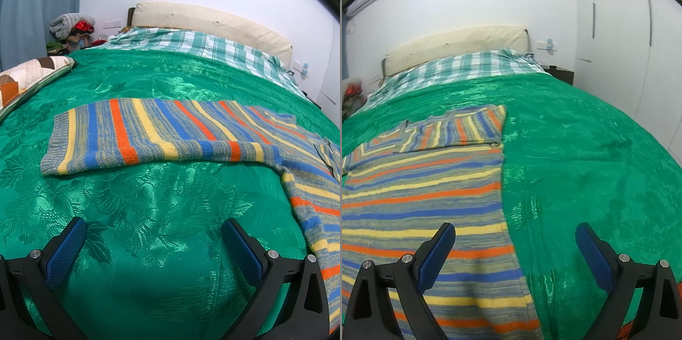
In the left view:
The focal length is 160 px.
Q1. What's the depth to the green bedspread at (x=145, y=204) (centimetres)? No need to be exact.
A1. 10 centimetres.

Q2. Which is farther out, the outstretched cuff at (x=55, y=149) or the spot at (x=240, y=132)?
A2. Farther: the spot at (x=240, y=132)

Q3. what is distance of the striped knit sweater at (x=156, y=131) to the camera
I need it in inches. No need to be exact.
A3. It's about 6 inches away.

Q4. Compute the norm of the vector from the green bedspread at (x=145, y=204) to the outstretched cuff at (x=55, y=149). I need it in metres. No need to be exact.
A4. roughly 0.10 metres

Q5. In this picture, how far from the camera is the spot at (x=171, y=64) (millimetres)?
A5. I'd estimate 377 millimetres.

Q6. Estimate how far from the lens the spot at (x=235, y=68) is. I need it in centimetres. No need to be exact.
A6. It's 58 centimetres away.

